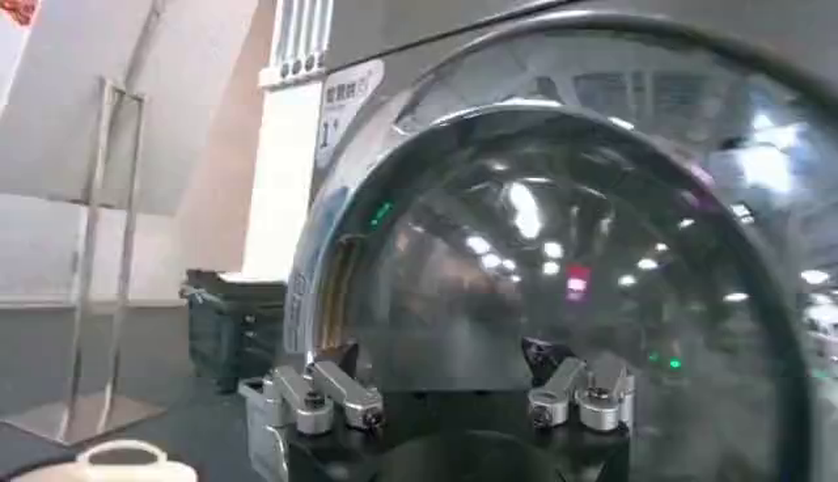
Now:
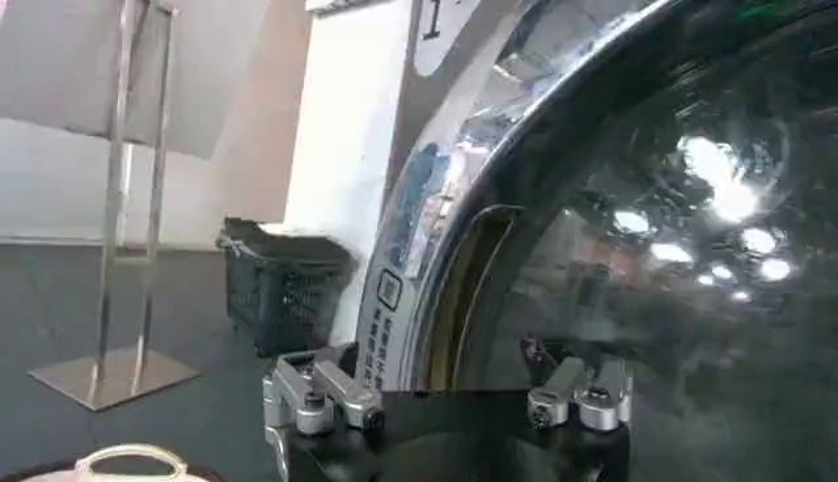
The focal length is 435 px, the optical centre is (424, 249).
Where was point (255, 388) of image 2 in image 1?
[219, 420]
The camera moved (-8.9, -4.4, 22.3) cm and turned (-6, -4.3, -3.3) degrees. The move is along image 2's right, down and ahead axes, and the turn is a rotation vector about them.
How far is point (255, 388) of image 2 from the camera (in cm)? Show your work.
Same point in image 1: (219, 420)
Lens distortion: small
Without the rotation = (219, 420) rotated by (6, 4.3, 3.3) degrees = (256, 355)
Shift in y = 355 - 388 = -33 px
Pixels from centre = 355 - 249 = 106 px
Depth = (focal length × move down - pixels from centre × move ahead) / shift = (435 × (-4.4) - 106 × 22.3) / (-33) = (-1914 - 2363.8) / (-33) = -4277.8 / (-33) = 129.6 cm
